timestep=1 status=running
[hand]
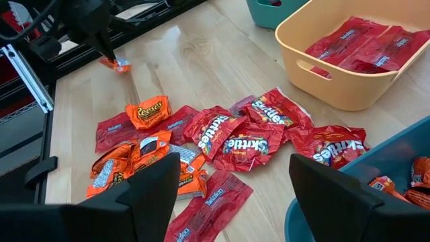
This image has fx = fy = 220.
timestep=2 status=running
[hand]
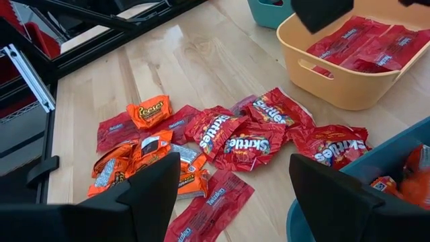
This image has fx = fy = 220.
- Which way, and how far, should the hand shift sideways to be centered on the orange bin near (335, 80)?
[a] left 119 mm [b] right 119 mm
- b
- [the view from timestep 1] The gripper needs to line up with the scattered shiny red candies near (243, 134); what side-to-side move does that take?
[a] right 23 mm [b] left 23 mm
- a
